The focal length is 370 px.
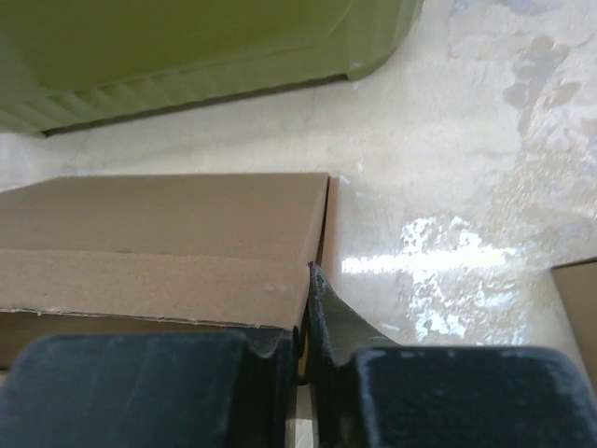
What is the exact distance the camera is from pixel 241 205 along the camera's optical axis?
0.575 ft

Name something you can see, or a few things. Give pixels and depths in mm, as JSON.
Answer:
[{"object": "paper box", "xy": [168, 224], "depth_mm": 150}]

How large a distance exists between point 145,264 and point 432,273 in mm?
172

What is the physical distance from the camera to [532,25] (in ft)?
0.83

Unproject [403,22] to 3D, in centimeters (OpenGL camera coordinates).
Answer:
(5.7, 12.2, -21.4)

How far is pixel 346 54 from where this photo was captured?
21.7 cm

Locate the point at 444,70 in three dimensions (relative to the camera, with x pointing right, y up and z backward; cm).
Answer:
(9.7, 11.1, -25.4)

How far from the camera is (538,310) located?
8.50 inches

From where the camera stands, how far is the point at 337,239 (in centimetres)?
24.0

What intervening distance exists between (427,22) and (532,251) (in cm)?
17.5

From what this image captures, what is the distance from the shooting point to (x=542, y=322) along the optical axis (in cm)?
21.4

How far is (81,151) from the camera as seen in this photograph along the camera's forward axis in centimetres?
27.9

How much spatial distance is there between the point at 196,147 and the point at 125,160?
56mm

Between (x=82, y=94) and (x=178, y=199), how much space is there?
3.97 inches

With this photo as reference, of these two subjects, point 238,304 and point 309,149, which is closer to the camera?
point 238,304

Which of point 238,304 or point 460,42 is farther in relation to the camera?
point 460,42

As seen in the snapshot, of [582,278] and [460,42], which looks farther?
[460,42]

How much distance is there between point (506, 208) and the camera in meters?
0.23
